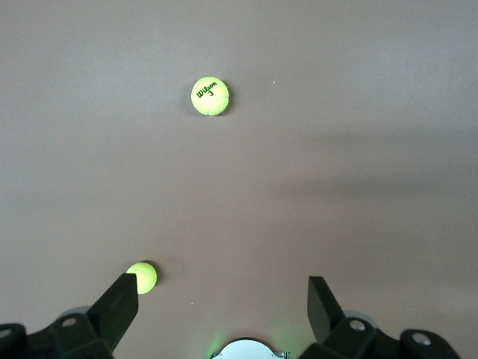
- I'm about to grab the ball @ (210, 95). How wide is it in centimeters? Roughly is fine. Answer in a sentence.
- For the ball @ (210, 95), the width is 7 centimeters.
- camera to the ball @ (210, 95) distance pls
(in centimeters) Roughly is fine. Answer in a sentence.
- Along the camera's viewing axis, the ball @ (210, 95) is 51 centimeters out.
